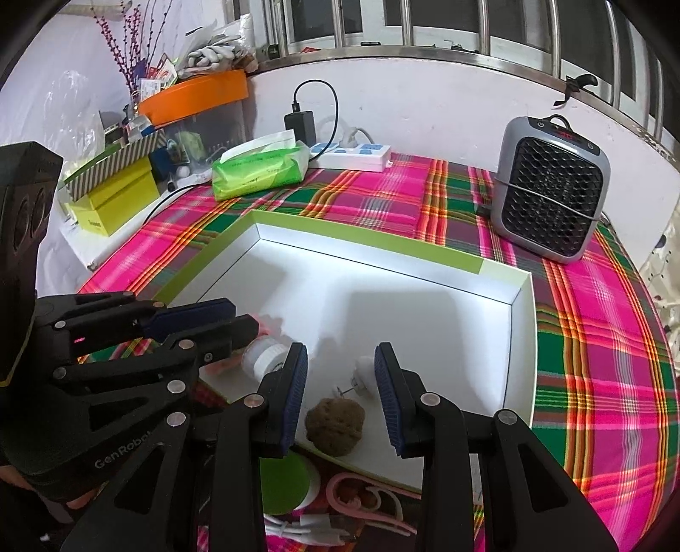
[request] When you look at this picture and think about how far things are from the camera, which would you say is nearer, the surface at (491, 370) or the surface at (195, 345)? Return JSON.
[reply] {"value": "surface at (195, 345)"}
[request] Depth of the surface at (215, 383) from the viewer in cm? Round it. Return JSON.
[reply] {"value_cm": 15}
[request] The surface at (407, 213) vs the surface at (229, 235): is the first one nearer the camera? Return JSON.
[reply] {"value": false}
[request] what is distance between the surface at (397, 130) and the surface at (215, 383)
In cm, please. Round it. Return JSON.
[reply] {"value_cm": 50}
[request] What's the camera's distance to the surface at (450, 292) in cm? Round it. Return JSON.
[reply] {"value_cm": 18}
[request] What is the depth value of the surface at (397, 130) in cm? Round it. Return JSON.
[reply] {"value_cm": 43}
